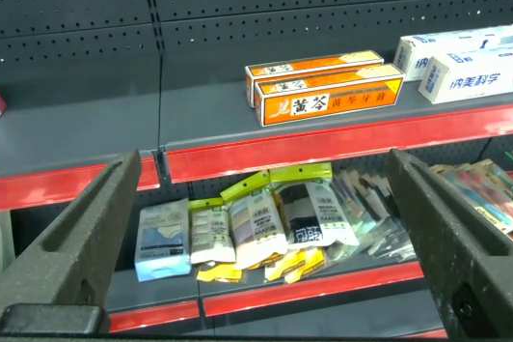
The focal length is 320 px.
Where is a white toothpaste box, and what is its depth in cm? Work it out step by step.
Location: (485, 72)
Edge pixels: (480, 50), (486, 95)
Size in the image = sqrt((486 - 480)^2 + (95 - 50)^2) = 45 px
True size: about 6.2 cm
Depth = focal length * true size / size in the image = 320 * 6.2 / 45 = 44.1 cm
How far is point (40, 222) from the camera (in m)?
0.80
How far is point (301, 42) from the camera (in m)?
0.61
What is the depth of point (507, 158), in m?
0.89
